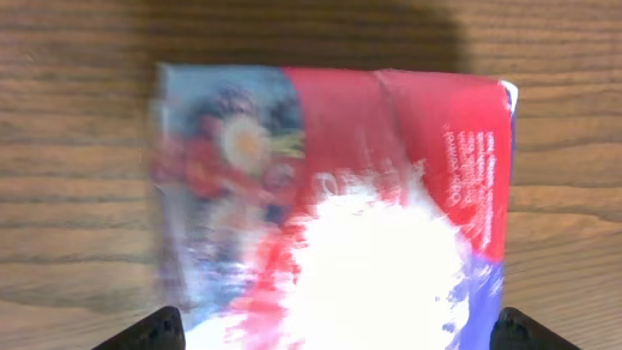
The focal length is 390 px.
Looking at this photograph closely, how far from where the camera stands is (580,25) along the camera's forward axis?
0.19 m

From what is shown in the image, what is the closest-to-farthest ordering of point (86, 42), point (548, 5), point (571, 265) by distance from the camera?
point (86, 42), point (548, 5), point (571, 265)

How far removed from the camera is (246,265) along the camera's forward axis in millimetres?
115

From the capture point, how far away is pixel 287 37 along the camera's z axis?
0.16m

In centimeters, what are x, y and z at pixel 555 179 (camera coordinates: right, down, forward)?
(13.1, 0.2, 19.8)

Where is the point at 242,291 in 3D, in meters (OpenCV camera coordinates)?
(-0.020, 0.035, 0.116)

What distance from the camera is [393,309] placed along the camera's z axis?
0.400ft

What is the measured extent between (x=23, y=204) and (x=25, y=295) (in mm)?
37

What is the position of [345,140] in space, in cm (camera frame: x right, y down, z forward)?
(1.0, -1.0, 11.5)

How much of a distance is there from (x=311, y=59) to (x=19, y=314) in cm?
15.7

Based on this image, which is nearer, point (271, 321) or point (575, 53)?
point (271, 321)

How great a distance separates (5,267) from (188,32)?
116mm

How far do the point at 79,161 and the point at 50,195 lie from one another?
0.057 ft

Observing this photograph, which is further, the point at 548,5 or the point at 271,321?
the point at 548,5

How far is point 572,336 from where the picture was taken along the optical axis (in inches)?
8.54

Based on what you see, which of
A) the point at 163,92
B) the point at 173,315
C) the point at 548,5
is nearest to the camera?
the point at 173,315

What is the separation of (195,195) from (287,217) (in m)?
0.03

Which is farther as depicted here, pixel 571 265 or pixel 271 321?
pixel 571 265

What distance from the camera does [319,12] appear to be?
0.16m

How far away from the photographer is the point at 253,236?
0.375ft

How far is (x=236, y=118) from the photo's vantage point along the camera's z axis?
111mm

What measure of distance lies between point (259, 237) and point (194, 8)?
0.318 feet

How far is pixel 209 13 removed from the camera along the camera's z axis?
6.18 inches
